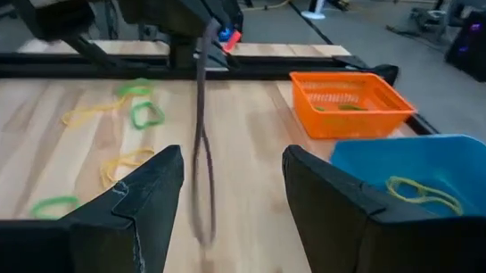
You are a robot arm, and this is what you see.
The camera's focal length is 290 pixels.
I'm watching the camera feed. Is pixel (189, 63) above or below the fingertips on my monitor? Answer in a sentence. Pixel (189, 63) appears above the fingertips in the photo.
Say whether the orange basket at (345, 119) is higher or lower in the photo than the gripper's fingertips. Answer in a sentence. The orange basket at (345, 119) is higher in the photo.
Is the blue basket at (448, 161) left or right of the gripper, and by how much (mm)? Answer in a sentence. The lateral shift required before the jaws line up with the blue basket at (448, 161) is 287 millimeters right.
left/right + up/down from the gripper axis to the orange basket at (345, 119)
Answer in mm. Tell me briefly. It's 177 millimeters right and 99 millimeters down.
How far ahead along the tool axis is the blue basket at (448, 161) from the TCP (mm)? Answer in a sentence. In the pointing direction, the distance still to close between the jaws and the blue basket at (448, 161) is 217 millimeters.
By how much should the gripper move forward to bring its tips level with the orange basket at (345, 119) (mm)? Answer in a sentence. The remaining forward travel before the fingers are even with the orange basket at (345, 119) is 274 millimeters.
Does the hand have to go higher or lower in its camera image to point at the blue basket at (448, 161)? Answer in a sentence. In the wrist camera image, pointing straight at the blue basket at (448, 161) requires the gripper to move down.
